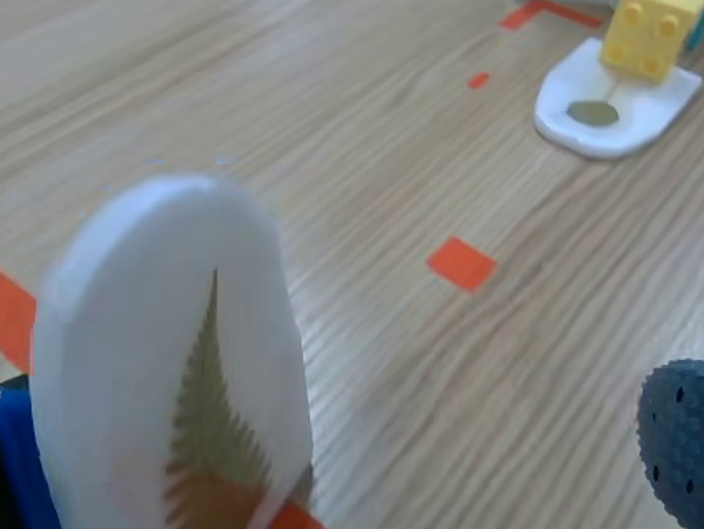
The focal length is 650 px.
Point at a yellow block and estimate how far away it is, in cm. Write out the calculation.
Pixel: (656, 17)
Opposite edges: (614, 13), (685, 41)
Size in pixels = sqrt((685 - 614)**2 + (41 - 13)**2) = 76 px
Actual size ~ 3.2 cm
Distance from the camera = focal length * actual size / size in pixels = 650 * 3.2 / 76 = 27.4 cm
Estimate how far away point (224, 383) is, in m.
0.125
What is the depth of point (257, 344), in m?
0.130
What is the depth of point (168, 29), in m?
0.313
